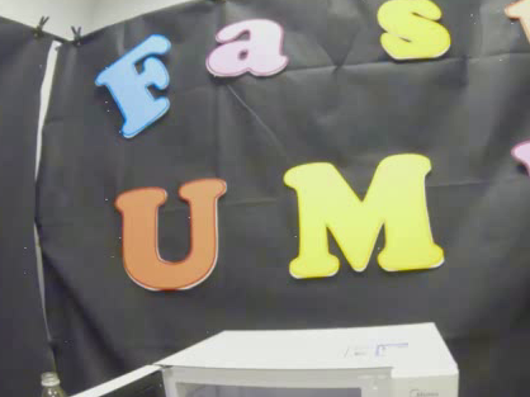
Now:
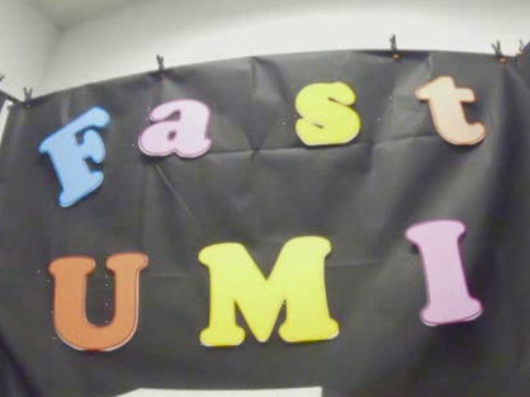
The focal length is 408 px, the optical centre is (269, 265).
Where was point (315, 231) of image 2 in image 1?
[412, 148]
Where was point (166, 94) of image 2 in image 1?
[231, 16]
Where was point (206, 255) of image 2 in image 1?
[292, 177]
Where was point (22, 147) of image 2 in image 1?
[75, 84]
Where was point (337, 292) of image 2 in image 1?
[441, 215]
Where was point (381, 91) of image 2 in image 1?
[467, 8]
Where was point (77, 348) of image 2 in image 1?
[151, 288]
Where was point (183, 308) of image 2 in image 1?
[268, 237]
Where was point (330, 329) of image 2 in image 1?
[434, 256]
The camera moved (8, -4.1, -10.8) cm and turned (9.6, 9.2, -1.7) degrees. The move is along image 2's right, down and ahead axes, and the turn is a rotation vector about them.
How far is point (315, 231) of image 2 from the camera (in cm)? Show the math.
Same point in image 1: (412, 148)
Lens distortion: too large to triangulate
Estimated depth: about 111.5 cm
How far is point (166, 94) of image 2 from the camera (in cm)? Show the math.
Same point in image 1: (231, 16)
Lens distortion: too large to triangulate
Estimated depth: about 124.4 cm
